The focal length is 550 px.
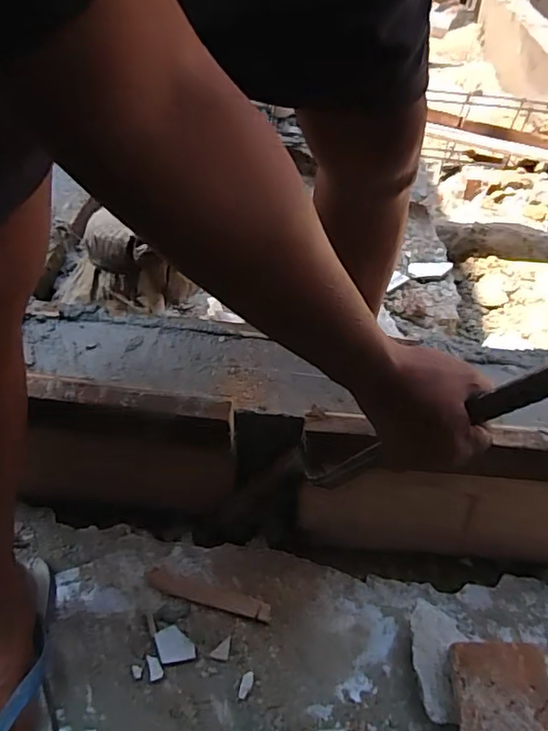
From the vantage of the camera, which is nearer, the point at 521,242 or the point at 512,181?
the point at 521,242

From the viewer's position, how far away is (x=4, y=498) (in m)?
0.507

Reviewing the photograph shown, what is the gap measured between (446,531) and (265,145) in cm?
62.2

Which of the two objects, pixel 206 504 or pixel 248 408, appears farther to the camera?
pixel 206 504

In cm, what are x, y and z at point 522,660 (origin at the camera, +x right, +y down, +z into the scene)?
(25.3, 30.1, 55.1)

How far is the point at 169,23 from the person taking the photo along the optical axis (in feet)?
0.718

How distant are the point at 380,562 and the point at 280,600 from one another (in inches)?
6.68

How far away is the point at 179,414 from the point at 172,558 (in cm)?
23.2

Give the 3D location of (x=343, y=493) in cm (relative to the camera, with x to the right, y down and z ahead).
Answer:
(8.4, 15.3, 65.1)

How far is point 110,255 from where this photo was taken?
743 mm

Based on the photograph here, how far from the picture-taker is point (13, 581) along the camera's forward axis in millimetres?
549

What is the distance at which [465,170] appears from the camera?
1802mm

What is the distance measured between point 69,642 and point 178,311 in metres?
0.649

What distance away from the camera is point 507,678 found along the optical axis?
0.543 m

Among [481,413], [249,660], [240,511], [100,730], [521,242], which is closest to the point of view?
[481,413]

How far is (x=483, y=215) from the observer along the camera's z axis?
175.6 centimetres

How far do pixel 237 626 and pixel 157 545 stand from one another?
5.79 inches

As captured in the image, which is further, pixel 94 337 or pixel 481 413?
pixel 94 337

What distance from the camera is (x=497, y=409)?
0.369m

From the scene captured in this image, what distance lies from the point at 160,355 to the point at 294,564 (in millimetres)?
318

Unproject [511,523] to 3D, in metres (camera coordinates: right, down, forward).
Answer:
(0.315, 0.211, 0.722)

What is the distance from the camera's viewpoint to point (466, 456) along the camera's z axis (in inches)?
15.36

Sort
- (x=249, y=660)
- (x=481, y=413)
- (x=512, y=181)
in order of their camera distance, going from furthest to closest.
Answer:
(x=512, y=181) > (x=249, y=660) > (x=481, y=413)
